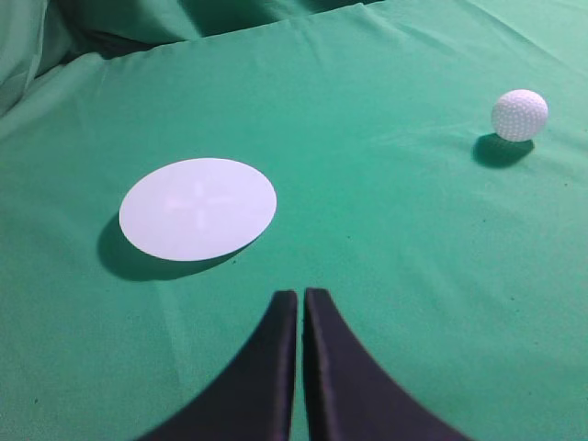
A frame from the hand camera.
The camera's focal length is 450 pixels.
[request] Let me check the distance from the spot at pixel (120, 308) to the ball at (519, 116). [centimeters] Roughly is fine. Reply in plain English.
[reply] Straight-line distance, the spot at pixel (120, 308) to the ball at (519, 116): 32 centimeters.
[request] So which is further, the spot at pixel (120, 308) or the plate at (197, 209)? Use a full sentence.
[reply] Given the spot at pixel (120, 308) and the plate at (197, 209), the farther one from the lens is the plate at (197, 209).
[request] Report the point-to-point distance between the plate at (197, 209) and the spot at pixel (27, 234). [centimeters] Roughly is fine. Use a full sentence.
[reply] The plate at (197, 209) and the spot at pixel (27, 234) sit about 14 centimeters from each other.
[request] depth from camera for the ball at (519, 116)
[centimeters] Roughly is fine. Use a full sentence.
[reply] The distance from the camera to the ball at (519, 116) comes out to 34 centimeters.
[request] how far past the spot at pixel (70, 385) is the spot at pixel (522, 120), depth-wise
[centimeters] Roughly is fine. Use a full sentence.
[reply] Relative to the spot at pixel (70, 385), the spot at pixel (522, 120) is further back by 9 centimeters.
